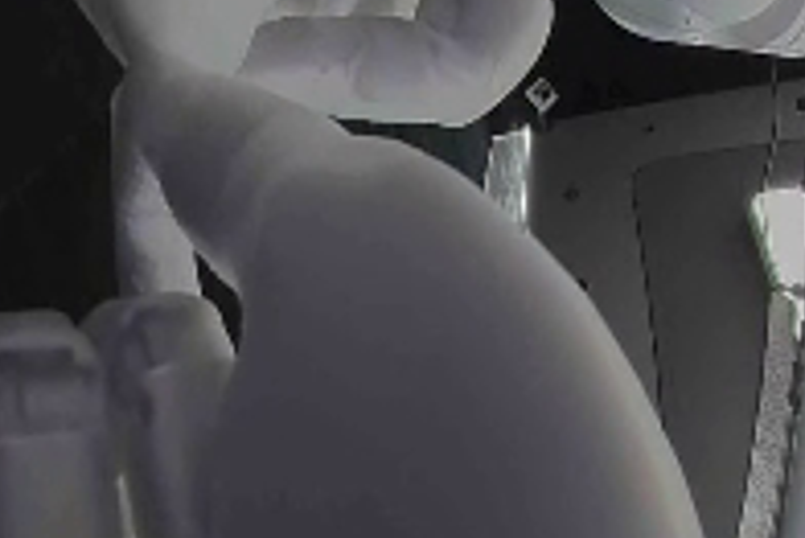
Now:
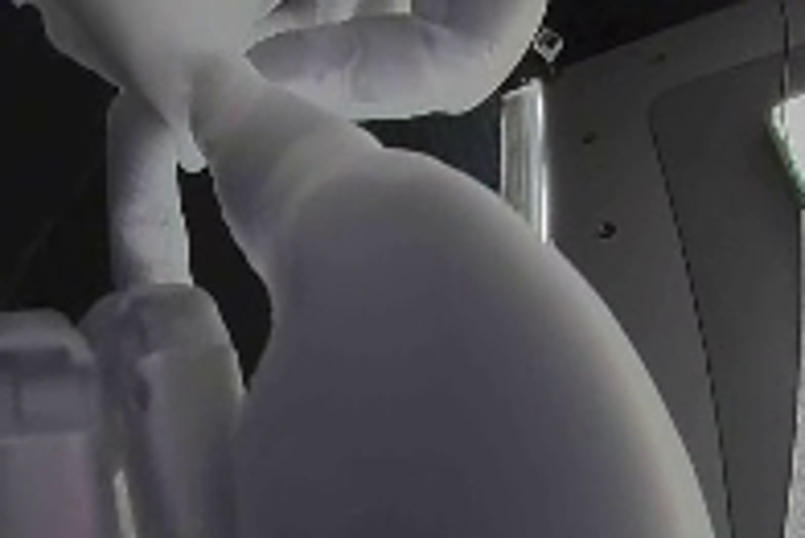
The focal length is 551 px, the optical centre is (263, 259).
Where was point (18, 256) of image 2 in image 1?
out of view
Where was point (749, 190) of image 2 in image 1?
[722, 272]
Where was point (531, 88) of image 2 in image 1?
[521, 134]
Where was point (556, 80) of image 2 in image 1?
[545, 131]
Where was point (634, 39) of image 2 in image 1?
[626, 105]
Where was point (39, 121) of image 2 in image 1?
[30, 72]
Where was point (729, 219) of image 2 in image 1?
[699, 296]
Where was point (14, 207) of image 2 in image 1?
out of view
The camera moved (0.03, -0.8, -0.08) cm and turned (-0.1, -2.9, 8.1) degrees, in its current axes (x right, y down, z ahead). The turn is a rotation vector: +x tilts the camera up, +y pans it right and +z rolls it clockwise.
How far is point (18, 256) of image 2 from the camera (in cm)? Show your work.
Same point in image 1: out of view, so can't triangulate
Estimated depth ≈ 60.0 cm
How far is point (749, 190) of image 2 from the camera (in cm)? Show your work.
Same point in image 1: (722, 272)
Lens distortion: too large to triangulate
Estimated depth ≈ 145.4 cm
